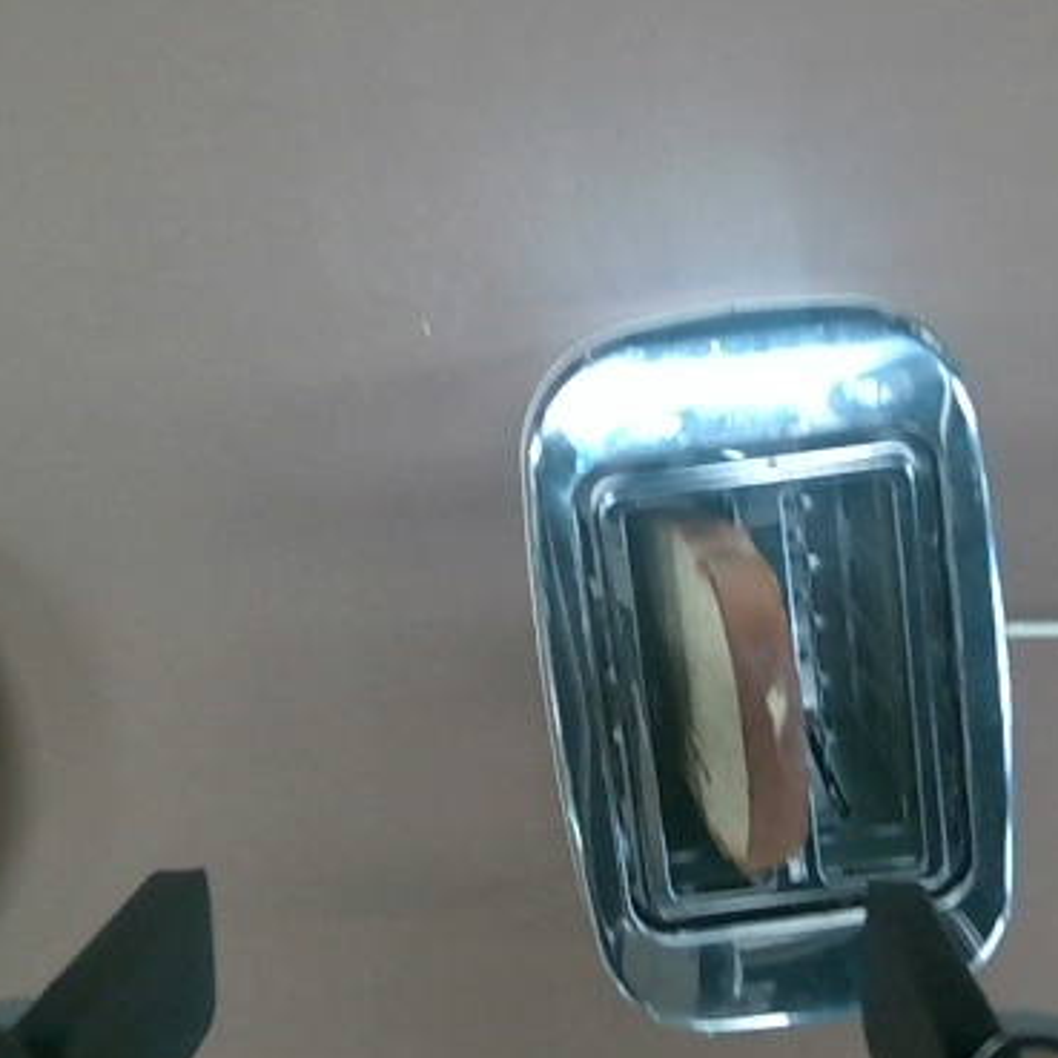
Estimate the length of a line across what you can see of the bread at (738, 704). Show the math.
Actual size ≈ 11.2 cm
Opposite edges: (702, 514), (770, 869)
Apparent size = √((770 − 702)² + (869 − 514)²) = 361 px
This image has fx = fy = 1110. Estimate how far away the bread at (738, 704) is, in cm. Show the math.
Depth = focal length × actual size / apparent size = 1110 × 11.2 / 361 = 34.4 cm
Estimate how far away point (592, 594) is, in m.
0.371
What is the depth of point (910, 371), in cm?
35.4
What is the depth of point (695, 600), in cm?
34.5
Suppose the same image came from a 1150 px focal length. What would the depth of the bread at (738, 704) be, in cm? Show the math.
Depth = focal length × actual size / apparent size = 1150 × 11.2 / 361 = 35.7 cm
